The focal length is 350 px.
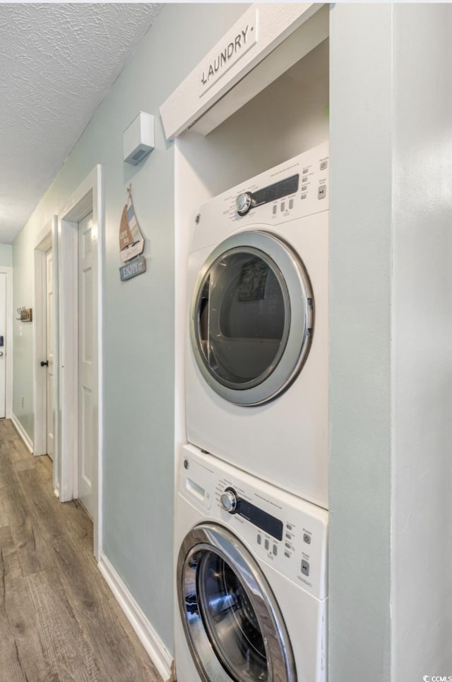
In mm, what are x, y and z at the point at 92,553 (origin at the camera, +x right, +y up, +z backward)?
(-762, -1220, -2000)

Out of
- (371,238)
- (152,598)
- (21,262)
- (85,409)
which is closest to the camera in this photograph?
(371,238)

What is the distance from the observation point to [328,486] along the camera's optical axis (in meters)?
0.74

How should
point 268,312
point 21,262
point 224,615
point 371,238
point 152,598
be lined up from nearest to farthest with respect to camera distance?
point 371,238 → point 268,312 → point 224,615 → point 152,598 → point 21,262

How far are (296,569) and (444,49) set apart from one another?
1.26 metres

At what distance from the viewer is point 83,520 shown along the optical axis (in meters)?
2.38

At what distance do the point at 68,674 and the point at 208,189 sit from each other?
188 cm

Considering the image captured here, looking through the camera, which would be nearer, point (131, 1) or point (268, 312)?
point (268, 312)

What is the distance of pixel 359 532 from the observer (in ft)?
2.25

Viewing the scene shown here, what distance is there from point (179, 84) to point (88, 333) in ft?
5.52

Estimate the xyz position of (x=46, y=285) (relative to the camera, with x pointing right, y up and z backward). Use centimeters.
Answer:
(-180, 56, -349)

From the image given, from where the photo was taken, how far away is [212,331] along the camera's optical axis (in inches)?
42.9

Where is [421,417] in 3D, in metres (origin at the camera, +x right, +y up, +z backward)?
(0.41, -0.16, -0.73)

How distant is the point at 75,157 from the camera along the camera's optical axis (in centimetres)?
229

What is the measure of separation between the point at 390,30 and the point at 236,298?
639 millimetres

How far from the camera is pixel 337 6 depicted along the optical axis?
0.72 m

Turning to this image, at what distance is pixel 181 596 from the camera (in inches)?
45.5

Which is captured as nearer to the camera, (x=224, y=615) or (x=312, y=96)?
(x=224, y=615)

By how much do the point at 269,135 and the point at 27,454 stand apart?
12.1ft

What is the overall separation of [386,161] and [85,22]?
1.38 meters

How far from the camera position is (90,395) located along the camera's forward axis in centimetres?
245

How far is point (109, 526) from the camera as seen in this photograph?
1.81 meters

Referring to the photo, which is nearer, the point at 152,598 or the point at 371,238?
the point at 371,238
